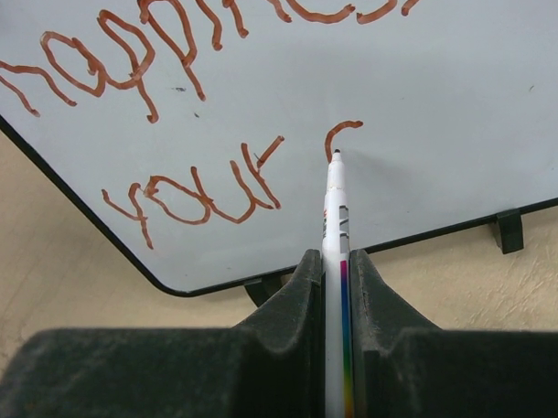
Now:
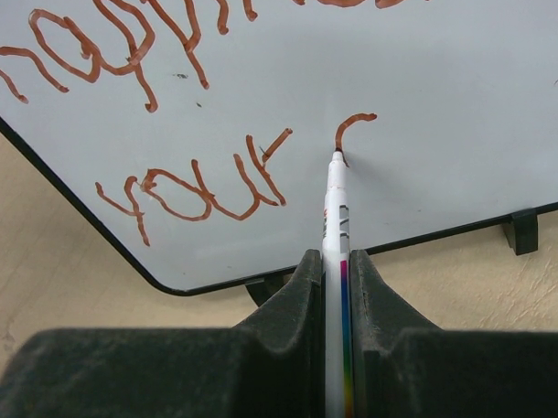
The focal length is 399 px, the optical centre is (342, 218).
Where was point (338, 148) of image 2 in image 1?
[331, 152]
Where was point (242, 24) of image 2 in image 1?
[235, 40]
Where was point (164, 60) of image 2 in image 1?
[163, 75]
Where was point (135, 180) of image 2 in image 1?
[139, 187]
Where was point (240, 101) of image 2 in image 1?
[234, 110]
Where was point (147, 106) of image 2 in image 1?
[149, 117]
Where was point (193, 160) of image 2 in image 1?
[192, 167]
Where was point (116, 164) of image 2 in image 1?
[120, 171]
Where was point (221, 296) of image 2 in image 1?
[222, 297]
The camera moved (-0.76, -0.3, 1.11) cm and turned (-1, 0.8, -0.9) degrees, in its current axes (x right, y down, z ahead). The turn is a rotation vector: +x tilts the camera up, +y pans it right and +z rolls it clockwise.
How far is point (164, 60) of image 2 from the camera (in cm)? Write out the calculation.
Match in image 1: (163, 75)
Lens distortion: small
Without the rotation = (163, 75) rotated by (1, -0.8, 0.9) degrees = (157, 63)
Parallax in x = 157 − 164 = -7 px, too small to triangulate
Estimated depth ≈ 16.0 cm
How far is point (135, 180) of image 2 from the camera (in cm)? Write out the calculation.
Match in image 1: (139, 187)
Lens distortion: small
Without the rotation = (139, 187) rotated by (1, -0.8, 0.9) degrees = (132, 176)
Parallax in y = 176 − 180 = -4 px, too small to triangulate
Estimated depth ≈ 20.0 cm
